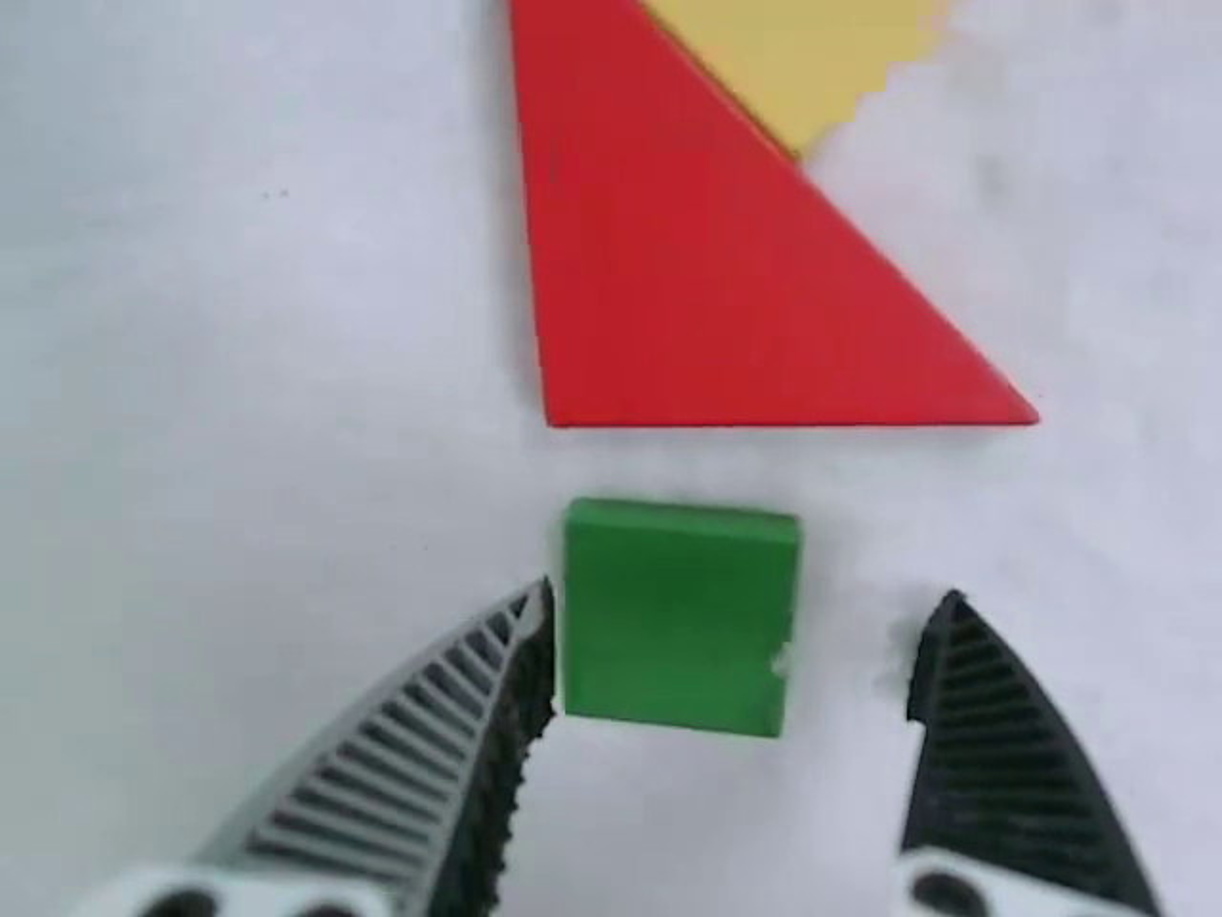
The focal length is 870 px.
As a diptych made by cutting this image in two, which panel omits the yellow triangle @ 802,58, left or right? left
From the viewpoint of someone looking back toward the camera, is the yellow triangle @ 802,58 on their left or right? left
